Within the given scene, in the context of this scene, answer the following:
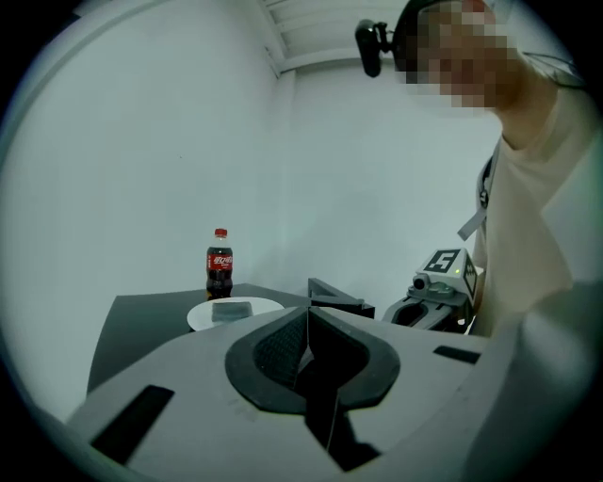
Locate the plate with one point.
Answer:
[203,315]

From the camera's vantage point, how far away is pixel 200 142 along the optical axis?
0.368m

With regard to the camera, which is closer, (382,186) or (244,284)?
(244,284)

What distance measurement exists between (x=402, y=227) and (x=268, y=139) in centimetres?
86.9

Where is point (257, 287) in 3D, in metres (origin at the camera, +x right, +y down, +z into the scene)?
(-0.144, 0.147, 0.419)

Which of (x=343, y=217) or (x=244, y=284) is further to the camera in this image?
(x=343, y=217)

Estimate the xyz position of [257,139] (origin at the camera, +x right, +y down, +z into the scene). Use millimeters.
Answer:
(-248, -540, 651)

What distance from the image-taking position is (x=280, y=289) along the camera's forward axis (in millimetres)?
665

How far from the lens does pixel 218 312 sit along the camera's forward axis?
175 millimetres

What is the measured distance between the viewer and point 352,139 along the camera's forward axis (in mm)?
663

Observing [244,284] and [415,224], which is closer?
[244,284]

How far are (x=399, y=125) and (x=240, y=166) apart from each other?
921 mm

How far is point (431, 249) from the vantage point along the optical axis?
529 mm

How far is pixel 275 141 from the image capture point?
28.86 inches

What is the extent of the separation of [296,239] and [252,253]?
0.767 feet

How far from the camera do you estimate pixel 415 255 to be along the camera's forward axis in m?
0.546

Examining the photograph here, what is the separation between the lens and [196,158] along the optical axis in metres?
0.368

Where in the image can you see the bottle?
(220,264)

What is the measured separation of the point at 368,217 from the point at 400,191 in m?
0.217
